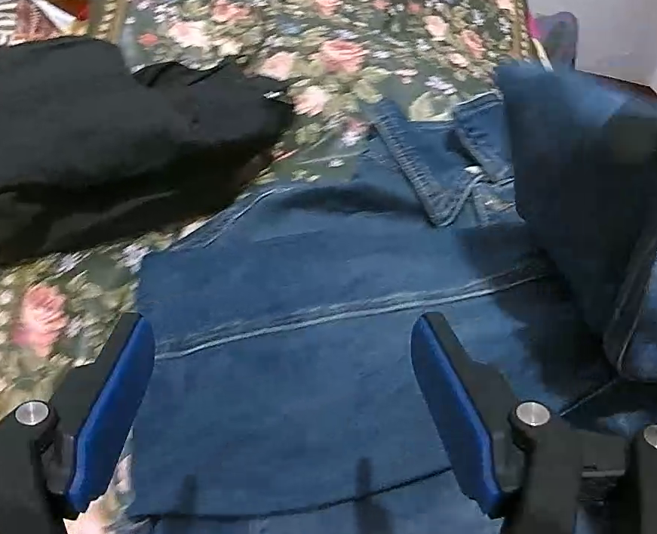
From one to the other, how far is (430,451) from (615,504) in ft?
0.49

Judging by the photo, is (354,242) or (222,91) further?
(222,91)

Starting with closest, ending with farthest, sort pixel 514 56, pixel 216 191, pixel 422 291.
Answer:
pixel 422 291, pixel 216 191, pixel 514 56

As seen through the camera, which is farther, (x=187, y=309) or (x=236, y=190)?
(x=236, y=190)

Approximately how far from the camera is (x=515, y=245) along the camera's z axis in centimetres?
29.1

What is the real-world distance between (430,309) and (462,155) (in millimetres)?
154

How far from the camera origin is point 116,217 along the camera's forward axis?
33.9cm

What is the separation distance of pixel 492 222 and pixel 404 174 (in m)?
0.07

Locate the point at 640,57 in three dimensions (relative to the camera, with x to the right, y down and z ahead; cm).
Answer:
(154.7, -93.0, 170.1)

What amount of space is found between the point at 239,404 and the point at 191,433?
3.0 centimetres

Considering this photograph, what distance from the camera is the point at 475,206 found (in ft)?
1.07

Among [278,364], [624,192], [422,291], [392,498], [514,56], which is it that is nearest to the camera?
[624,192]

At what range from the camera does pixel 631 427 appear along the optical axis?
199 mm

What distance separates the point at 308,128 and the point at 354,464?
289 mm

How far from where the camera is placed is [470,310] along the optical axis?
0.26m

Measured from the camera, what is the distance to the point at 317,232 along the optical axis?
31.5cm

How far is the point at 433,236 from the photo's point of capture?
31.0 cm

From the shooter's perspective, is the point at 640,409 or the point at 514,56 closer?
the point at 640,409

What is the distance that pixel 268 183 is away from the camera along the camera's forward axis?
0.36 m

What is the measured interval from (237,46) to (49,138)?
285 mm

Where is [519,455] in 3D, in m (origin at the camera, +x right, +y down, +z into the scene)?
(0.034, 0.034, 0.073)

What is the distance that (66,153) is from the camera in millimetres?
306

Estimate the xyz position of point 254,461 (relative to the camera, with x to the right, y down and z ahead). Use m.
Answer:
(-0.034, 0.096, 0.211)
